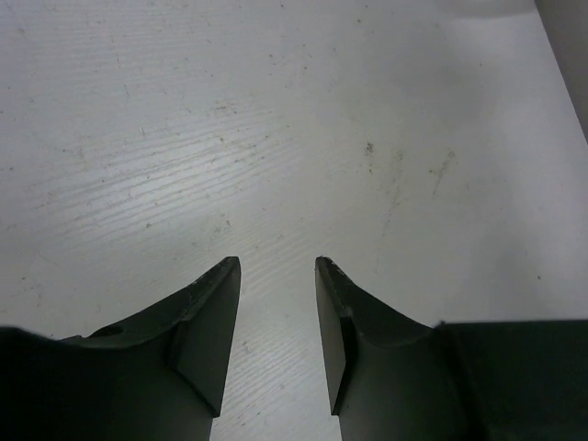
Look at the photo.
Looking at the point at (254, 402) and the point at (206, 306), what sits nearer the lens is the point at (206, 306).
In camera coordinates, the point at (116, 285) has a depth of 0.177 m.
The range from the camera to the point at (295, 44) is 0.254 m.
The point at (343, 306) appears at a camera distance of 0.091 m.
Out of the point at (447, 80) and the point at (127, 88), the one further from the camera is the point at (447, 80).
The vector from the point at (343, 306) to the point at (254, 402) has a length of 0.142 m.
